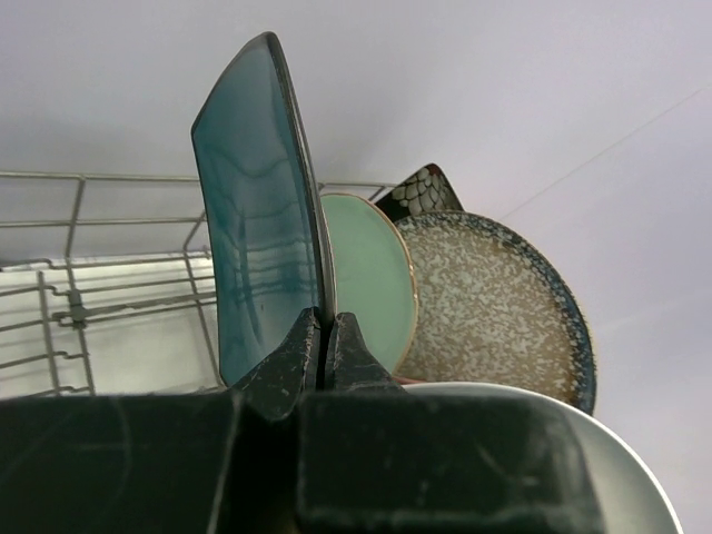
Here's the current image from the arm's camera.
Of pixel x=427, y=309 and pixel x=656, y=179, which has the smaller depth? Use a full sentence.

Between pixel x=656, y=179 and pixel x=427, y=309, the nearer to the camera turns out to be pixel x=427, y=309.

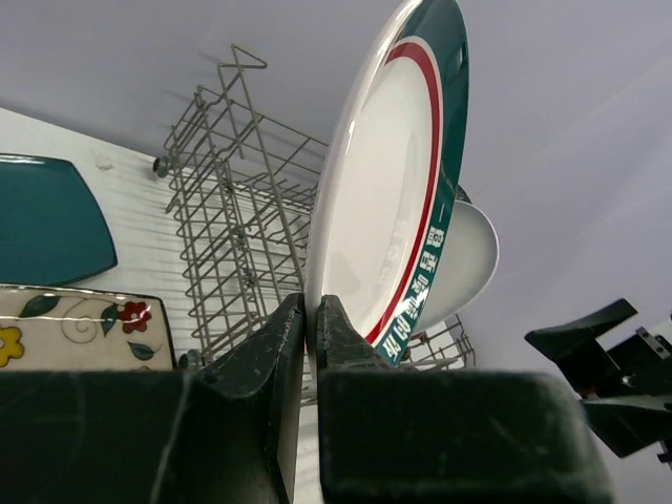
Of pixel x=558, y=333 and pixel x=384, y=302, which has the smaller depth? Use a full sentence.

Between pixel x=384, y=302 and pixel x=558, y=333, the nearer to the camera turns out to be pixel x=384, y=302.

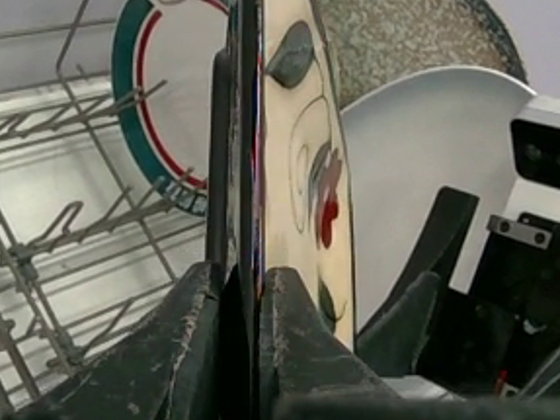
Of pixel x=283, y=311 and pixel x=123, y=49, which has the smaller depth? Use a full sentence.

Between pixel x=123, y=49 and pixel x=283, y=311, the nearer to the camera turns out to be pixel x=283, y=311.

